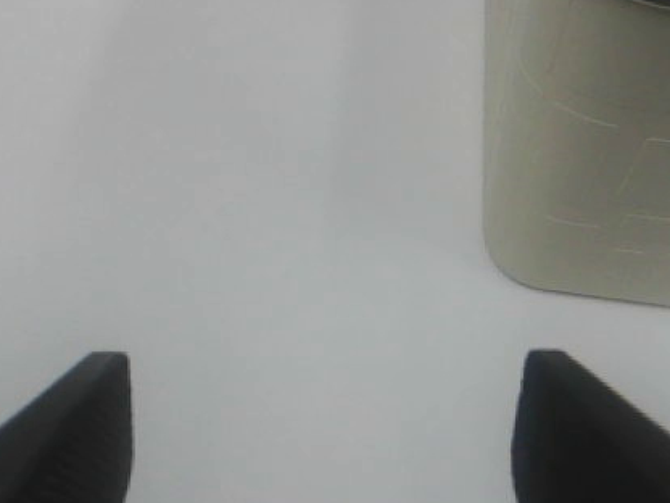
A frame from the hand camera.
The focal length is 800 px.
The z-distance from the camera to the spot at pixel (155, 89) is 0.500 meters.
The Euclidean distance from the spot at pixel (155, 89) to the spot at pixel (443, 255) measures 0.210 meters.
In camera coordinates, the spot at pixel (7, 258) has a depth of 0.420 meters.
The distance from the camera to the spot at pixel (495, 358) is 0.401 meters.
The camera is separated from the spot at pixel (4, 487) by 0.081 meters.
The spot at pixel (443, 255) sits 0.435 meters from the camera.
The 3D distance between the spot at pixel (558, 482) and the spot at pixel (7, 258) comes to 0.372 meters.
